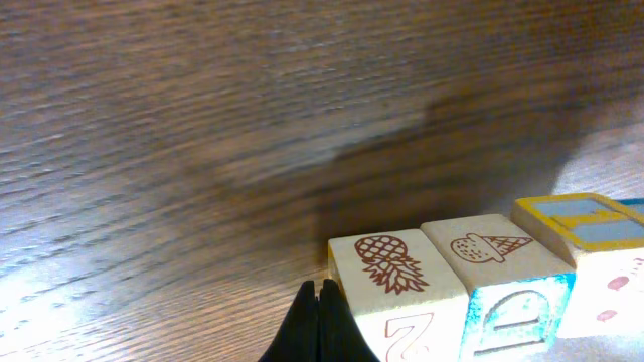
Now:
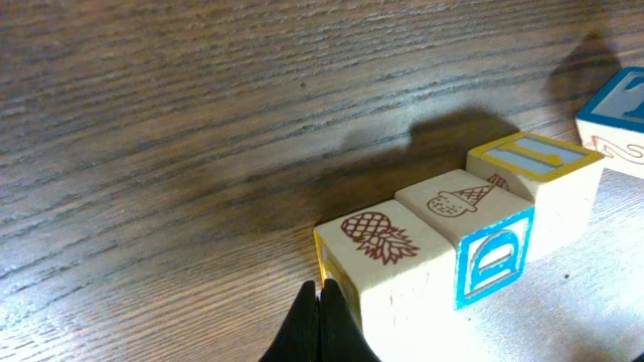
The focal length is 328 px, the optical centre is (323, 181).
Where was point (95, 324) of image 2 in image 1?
[178, 315]
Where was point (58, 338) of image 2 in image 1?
[147, 325]
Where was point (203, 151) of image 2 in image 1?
[292, 161]
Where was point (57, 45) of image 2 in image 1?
[187, 63]
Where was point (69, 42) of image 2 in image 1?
[196, 61]
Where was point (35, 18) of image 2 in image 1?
[174, 40]
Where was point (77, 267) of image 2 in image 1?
[172, 262]
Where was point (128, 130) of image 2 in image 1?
[232, 139]
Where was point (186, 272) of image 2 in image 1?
[262, 272]
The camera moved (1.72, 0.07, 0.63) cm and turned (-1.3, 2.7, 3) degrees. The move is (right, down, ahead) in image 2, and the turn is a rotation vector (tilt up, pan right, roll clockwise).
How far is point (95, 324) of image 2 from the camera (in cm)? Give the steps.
Match in image 1: (178, 315)
Lens distortion: small
With the camera's turn undone = (178, 315) rotated by (1.3, -2.7, -3) degrees = (168, 317)
Disparity in x = 168 − 95 = 73 px
Pixels from centre = 168 − 323 = -155 px
Depth = (focal length × move right − pixels from centre × move ahead) / disparity = (328 × 1.72 − (-155) × 0.63) / 73 = (564.16 − (-97.65)) / 73 = 661.81 / 73 = 9.1 cm
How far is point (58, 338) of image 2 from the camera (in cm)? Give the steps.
Match in image 1: (147, 325)
Lens distortion: small
With the camera's turn undone = (147, 325) rotated by (1.3, -2.7, -3) degrees = (136, 329)
Disparity in x = 136 − 58 = 78 px
Pixels from centre = 136 − 323 = -187 px
Depth = (focal length × move right − pixels from centre × move ahead) / disparity = (328 × 1.72 − (-187) × 0.63) / 78 = (564.16 − (-117.81)) / 78 = 681.97 / 78 = 8.7 cm
